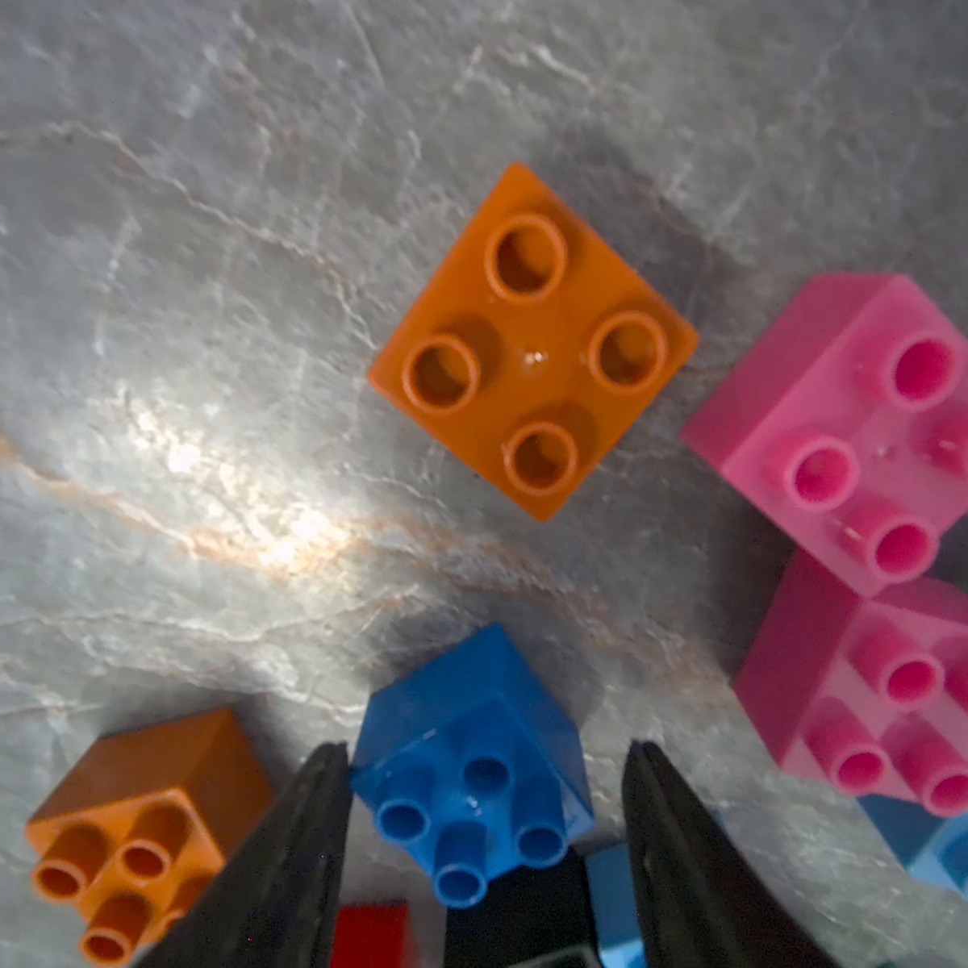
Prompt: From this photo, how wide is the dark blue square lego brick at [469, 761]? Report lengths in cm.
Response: I'd estimate 3.7 cm.

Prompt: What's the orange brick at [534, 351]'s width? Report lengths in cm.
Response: I'd say 3.1 cm.

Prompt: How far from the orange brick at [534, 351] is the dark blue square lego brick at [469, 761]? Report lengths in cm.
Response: Roughly 6.0 cm in a straight line.

